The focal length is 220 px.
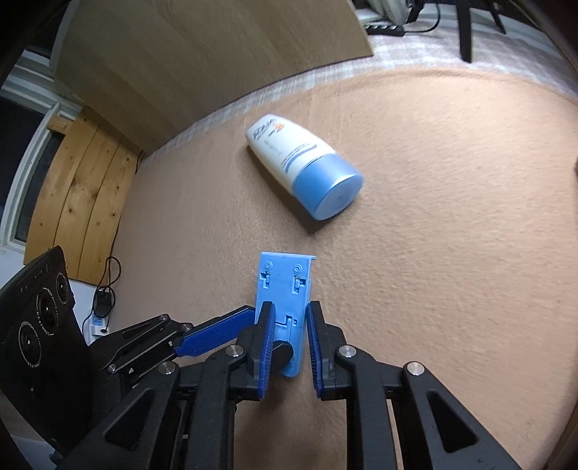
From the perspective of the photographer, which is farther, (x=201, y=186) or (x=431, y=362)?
(x=201, y=186)

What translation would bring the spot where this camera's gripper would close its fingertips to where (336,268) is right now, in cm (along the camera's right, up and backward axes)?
(2.7, 2.5, -0.2)

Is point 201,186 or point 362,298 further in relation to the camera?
point 201,186

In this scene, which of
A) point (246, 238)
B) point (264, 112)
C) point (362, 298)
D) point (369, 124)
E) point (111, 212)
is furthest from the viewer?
point (111, 212)

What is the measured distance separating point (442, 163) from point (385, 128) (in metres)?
0.049

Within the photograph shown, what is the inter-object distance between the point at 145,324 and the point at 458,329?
190mm

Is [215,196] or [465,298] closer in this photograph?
[465,298]

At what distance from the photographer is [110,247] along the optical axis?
0.438 metres

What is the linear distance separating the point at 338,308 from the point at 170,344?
0.106 metres

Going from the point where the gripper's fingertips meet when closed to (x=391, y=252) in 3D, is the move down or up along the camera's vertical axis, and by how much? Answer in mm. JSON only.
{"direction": "up", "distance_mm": 35}

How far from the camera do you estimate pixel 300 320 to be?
116 mm

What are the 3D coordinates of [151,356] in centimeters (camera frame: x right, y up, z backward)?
(-8.4, -6.5, -10.5)

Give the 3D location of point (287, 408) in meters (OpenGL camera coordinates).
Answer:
(-0.002, -0.108, -0.123)

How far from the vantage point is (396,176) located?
0.123 m

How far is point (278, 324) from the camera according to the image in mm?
120

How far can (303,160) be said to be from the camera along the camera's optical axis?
129mm

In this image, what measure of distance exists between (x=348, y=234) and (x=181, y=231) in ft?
0.607

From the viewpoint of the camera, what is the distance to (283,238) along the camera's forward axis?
15.6 cm

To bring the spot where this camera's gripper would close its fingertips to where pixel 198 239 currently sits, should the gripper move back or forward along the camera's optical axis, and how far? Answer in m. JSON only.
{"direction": "forward", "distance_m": 0.079}

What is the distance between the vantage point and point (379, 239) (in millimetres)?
121

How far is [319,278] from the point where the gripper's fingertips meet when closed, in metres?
0.026

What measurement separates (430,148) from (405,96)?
0.184 feet

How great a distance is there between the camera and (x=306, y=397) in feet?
0.392

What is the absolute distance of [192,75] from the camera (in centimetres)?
23.3

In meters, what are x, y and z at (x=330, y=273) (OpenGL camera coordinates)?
(0.024, -0.015, -0.133)

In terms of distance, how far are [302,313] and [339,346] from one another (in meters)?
0.039

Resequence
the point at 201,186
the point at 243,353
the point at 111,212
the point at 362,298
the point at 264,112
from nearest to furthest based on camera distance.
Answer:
the point at 243,353
the point at 362,298
the point at 264,112
the point at 201,186
the point at 111,212
